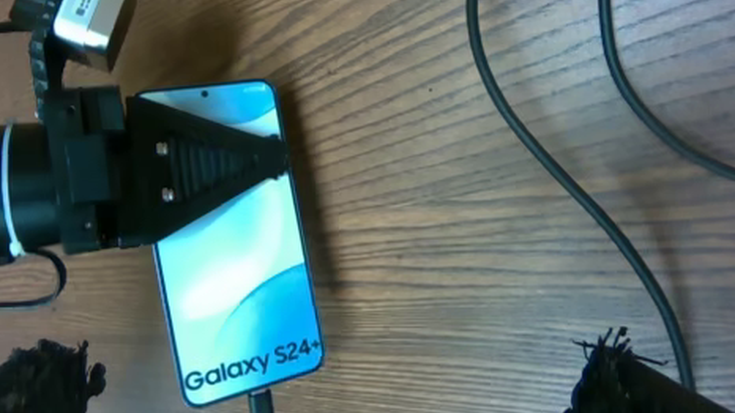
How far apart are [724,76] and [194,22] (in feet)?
0.926

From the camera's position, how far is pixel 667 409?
7.5 centimetres

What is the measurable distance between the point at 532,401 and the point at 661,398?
0.208 meters

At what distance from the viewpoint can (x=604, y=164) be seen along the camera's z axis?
0.751ft

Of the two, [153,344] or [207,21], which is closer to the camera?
[207,21]

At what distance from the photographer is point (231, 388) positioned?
0.251m

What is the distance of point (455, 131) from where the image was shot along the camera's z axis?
256 mm

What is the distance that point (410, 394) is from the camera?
30.1 centimetres

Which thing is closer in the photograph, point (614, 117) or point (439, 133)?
point (614, 117)

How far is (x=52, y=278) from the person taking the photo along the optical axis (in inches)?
17.81

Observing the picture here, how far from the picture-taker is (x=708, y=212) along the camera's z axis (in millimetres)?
216

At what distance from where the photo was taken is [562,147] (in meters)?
0.235

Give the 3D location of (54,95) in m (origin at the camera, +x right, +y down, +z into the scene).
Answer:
(-0.122, -0.043, 0.189)

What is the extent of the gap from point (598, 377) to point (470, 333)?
0.186m

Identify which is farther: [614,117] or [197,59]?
[197,59]

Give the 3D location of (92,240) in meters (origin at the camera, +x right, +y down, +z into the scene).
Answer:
(-0.108, 0.013, 0.195)

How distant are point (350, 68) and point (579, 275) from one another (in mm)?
153

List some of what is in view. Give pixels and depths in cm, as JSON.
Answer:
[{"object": "desk", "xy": [469, 374], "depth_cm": 28.1}, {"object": "phone", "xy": [237, 295], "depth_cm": 25.5}, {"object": "charger", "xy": [552, 161], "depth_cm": 22.7}]
